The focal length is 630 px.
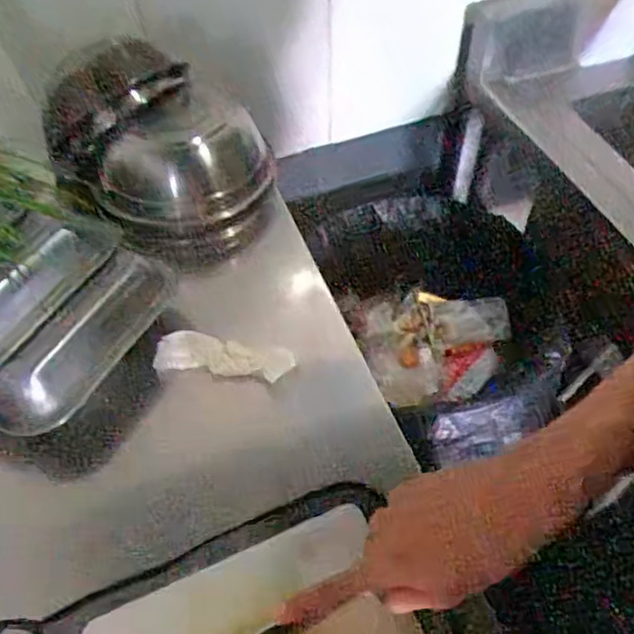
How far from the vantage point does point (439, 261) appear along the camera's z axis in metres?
1.167

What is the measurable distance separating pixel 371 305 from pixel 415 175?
244 mm

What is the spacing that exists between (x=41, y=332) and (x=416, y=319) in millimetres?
737

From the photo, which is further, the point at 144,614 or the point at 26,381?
the point at 26,381

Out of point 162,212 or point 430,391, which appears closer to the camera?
point 162,212

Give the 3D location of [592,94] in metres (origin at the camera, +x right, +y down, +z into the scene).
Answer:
(0.450, -0.363, 1.032)

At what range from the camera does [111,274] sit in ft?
1.908

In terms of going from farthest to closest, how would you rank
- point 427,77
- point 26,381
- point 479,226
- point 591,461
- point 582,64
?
point 427,77 → point 479,226 → point 582,64 → point 26,381 → point 591,461

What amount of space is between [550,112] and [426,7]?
1.201 ft

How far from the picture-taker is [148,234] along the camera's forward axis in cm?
71.2

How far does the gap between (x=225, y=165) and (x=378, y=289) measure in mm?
518

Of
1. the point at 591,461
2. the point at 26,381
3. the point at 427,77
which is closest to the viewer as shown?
the point at 591,461

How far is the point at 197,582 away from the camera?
0.483 meters

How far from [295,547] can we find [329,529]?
0.098 ft

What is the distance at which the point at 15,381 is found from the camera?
52.6 cm

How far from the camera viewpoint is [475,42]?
95.8 centimetres

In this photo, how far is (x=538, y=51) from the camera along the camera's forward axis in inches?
38.70

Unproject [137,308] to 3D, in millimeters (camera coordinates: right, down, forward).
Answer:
(-167, -8, 591)

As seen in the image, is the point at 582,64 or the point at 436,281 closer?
the point at 582,64

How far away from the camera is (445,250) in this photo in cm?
115.8

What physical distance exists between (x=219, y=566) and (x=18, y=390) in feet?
0.724

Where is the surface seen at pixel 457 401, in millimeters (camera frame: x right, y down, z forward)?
(236, 141, 1059)

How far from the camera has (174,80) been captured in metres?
0.723
